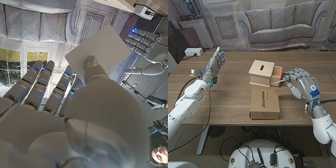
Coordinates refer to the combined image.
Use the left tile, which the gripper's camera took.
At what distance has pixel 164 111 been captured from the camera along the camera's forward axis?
1.998 m

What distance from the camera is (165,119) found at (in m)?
1.985

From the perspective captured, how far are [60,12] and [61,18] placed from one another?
1.06 inches

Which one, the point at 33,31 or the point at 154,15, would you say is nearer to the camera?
the point at 33,31

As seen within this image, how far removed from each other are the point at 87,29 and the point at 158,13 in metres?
0.556

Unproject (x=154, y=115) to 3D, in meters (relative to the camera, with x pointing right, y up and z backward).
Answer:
(1.233, -0.531, -2.141)

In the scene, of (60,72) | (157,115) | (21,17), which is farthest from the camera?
(157,115)

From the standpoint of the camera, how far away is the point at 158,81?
205.3 centimetres

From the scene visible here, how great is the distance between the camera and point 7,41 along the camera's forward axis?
0.547 meters

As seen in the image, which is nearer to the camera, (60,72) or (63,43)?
(63,43)

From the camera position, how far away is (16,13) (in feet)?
1.634

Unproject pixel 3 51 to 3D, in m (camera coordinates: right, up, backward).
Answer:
(-0.493, 0.186, -0.560)

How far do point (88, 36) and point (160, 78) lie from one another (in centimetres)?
174.2

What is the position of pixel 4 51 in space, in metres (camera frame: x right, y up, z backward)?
(-0.488, 0.186, -0.561)

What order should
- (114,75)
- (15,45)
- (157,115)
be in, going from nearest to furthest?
(15,45) → (114,75) → (157,115)

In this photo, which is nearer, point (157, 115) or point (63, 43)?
point (63, 43)

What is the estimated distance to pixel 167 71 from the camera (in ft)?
6.302

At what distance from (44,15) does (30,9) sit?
81mm

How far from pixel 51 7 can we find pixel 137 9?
624 mm

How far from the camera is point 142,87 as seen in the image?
2295mm

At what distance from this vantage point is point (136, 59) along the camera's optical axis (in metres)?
1.219

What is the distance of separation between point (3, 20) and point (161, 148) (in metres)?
1.866

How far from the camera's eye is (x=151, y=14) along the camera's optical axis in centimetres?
85.3
